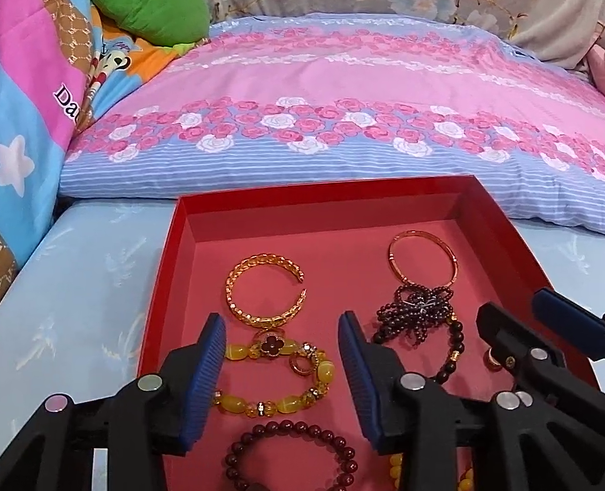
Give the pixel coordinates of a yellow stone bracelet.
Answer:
[275, 381]

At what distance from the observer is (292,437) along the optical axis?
0.525 ft

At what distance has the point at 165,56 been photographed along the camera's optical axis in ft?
1.772

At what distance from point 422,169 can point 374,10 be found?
82.4 centimetres

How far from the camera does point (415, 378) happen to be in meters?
0.079

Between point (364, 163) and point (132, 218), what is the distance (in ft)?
0.740

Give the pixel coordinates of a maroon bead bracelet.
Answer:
(293, 469)

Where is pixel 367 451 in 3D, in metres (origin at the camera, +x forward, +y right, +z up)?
(0.152, 0.037, -0.113)

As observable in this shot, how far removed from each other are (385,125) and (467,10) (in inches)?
32.62

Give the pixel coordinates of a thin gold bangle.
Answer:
(423, 257)

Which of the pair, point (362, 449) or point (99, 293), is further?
point (99, 293)

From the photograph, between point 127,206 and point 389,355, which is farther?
point 127,206

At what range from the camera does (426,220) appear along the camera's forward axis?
10.72 inches

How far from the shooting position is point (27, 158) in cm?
24.3

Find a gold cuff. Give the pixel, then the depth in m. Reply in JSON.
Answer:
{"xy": [267, 288], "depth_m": 0.232}

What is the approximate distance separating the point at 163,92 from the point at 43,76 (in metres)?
0.195

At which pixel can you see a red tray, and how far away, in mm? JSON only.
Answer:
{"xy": [184, 229], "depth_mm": 233}

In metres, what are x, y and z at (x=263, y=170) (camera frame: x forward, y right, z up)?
(0.279, -0.033, 0.065)

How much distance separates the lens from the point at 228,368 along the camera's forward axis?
18.9cm

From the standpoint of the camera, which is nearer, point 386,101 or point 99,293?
point 99,293

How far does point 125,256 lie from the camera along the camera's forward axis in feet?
0.843

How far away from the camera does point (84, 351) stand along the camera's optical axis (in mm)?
192
